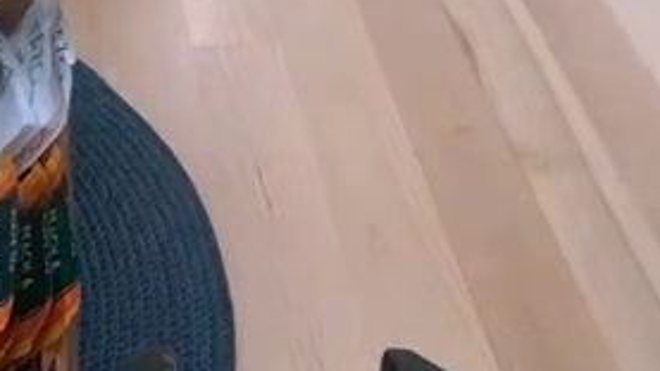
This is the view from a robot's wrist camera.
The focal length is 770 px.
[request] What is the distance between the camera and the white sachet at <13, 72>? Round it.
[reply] 11 in
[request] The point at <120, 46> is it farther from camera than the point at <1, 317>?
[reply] yes
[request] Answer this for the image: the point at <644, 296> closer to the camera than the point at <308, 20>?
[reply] yes
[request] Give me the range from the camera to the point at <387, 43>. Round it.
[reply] 17 in
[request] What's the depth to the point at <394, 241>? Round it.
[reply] 13 in
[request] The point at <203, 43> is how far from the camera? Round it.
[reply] 16 in
